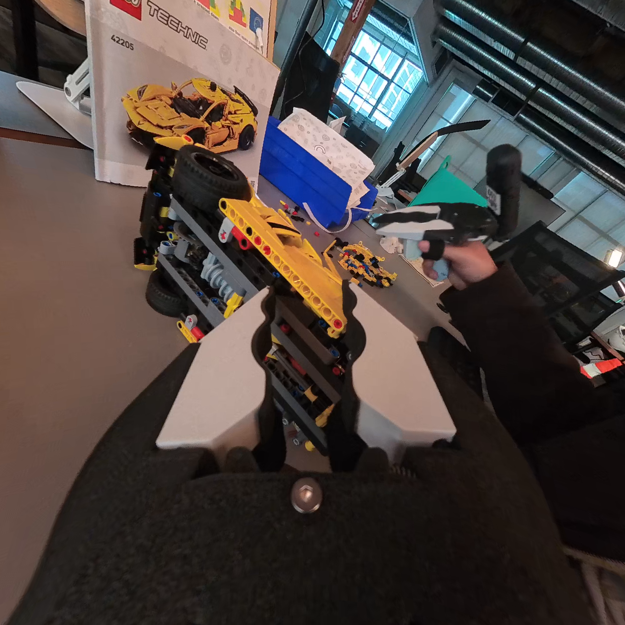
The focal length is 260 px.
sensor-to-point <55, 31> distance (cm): 212.1
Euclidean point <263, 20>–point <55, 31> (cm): 320.4
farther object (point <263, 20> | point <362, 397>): point <263, 20>
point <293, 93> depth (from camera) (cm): 120.6
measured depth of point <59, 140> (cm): 31.2
